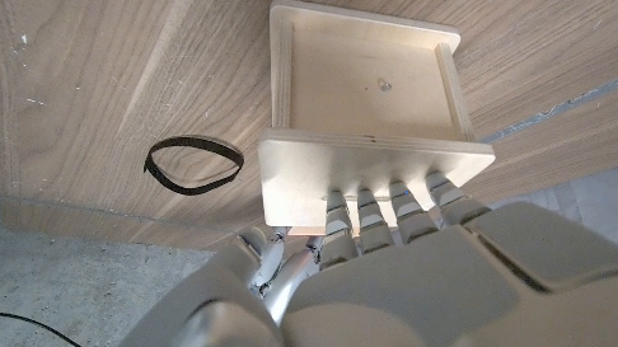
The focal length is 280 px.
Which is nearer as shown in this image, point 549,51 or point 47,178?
point 549,51

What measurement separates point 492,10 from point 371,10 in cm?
9.6

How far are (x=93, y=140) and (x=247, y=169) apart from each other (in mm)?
185

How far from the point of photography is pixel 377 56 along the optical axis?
19.9 centimetres

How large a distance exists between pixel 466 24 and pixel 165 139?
35.1 centimetres

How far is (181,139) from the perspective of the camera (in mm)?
373

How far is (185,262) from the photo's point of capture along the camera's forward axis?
0.876 metres

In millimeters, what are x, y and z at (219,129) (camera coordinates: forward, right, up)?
(356, -105, 49)

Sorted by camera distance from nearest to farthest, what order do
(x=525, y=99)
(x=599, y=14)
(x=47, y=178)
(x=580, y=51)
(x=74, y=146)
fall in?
1. (x=599, y=14)
2. (x=580, y=51)
3. (x=525, y=99)
4. (x=74, y=146)
5. (x=47, y=178)

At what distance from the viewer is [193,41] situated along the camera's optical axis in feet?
0.824

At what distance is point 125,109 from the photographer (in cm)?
33.2

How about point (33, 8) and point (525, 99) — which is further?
point (525, 99)

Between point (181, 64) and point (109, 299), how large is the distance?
724 mm

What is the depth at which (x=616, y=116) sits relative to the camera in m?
0.306

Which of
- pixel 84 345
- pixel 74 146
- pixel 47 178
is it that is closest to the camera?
pixel 74 146

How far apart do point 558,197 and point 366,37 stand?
524mm

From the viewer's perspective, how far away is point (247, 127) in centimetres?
35.2

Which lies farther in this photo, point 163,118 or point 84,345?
point 84,345

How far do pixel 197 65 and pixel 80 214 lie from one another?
1.663 feet

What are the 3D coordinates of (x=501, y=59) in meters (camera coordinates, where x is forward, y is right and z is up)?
(0.246, 0.180, 0.098)

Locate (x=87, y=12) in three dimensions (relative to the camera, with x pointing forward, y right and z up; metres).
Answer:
(0.235, -0.164, 0.111)

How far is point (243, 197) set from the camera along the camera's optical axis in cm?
53.5

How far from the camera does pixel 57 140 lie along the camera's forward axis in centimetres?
38.5
